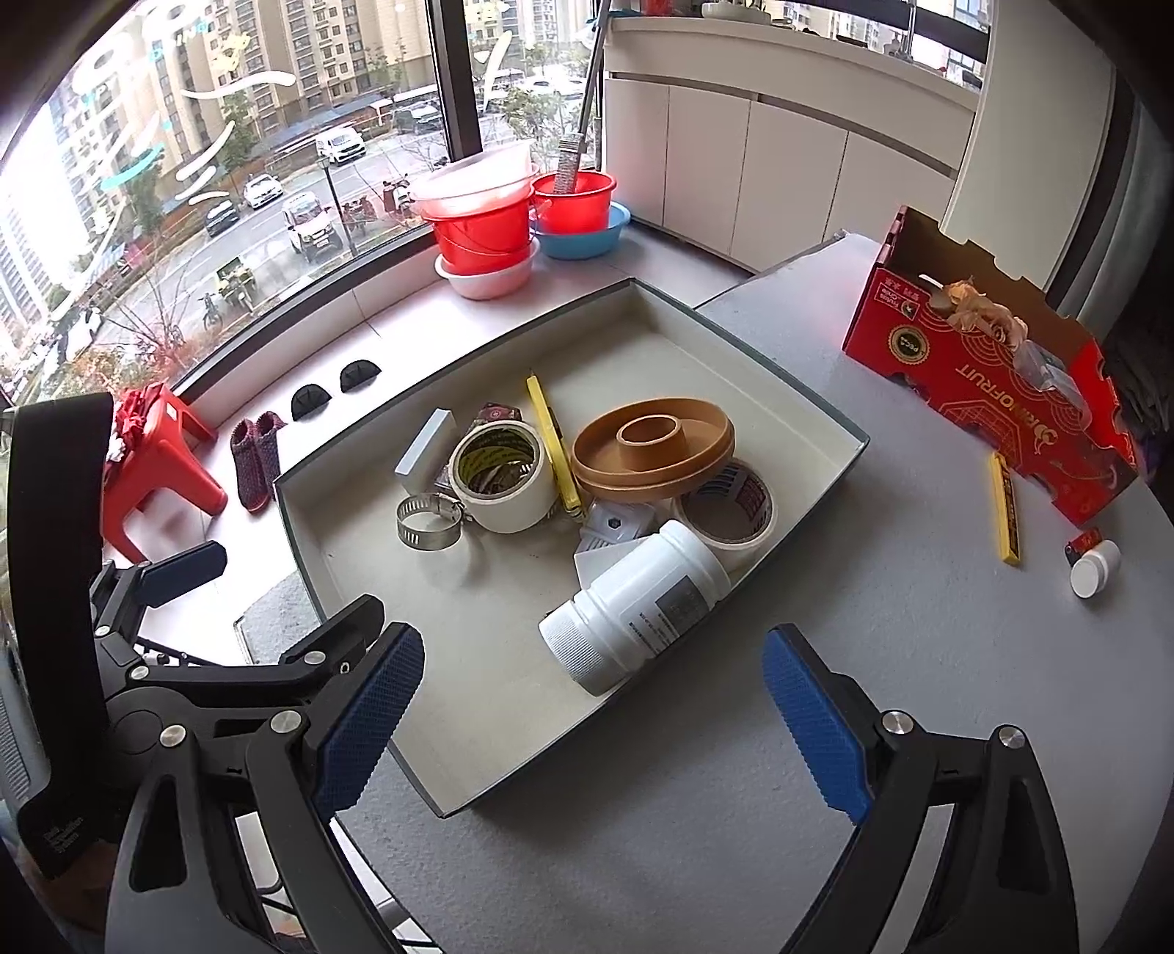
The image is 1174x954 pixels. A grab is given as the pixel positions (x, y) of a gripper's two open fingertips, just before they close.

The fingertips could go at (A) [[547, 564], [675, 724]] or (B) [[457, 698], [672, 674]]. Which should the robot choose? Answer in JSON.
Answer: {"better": "A", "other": "slips"}

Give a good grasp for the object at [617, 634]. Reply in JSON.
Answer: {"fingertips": [[539, 600], [655, 710]]}

